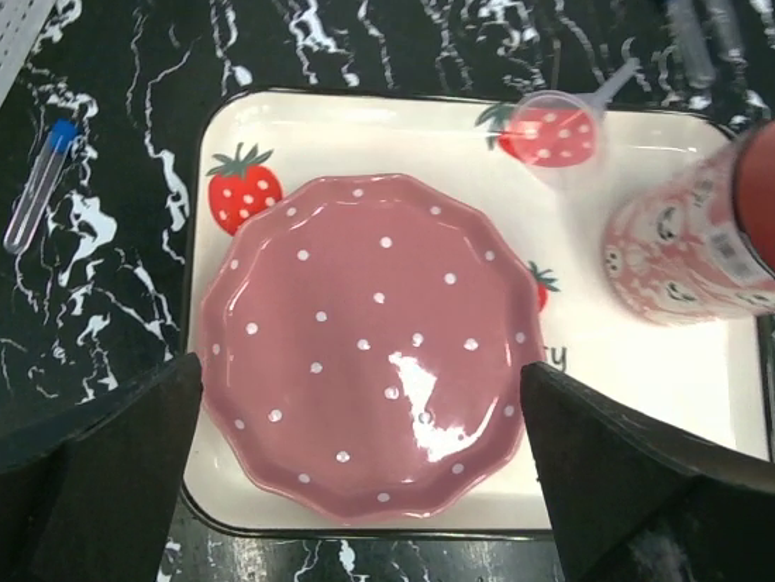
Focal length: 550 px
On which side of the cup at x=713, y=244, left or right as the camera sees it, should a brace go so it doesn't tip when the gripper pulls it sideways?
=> Left
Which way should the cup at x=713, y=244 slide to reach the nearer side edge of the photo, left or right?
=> Right
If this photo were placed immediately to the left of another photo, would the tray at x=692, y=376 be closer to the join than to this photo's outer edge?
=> Yes
